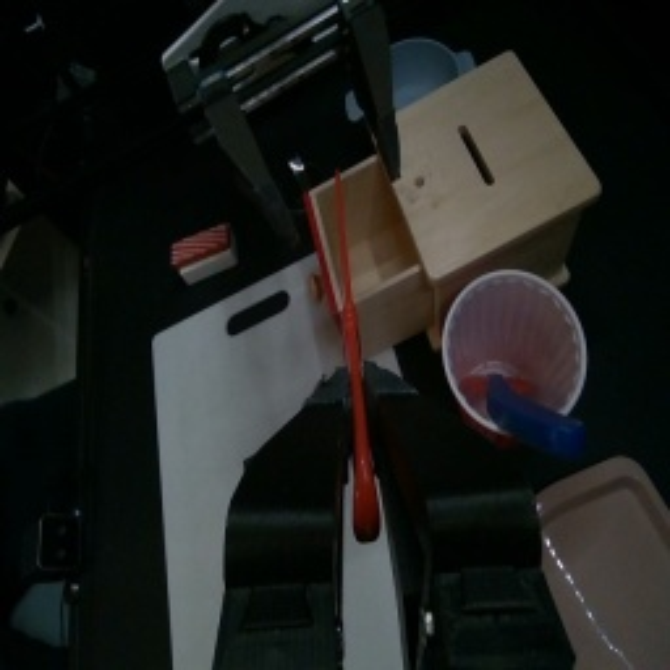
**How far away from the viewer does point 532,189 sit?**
34.9 cm

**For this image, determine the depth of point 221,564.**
40.8 cm

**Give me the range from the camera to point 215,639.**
38.4 cm

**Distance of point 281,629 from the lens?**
6.6 cm

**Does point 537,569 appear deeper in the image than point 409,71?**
no

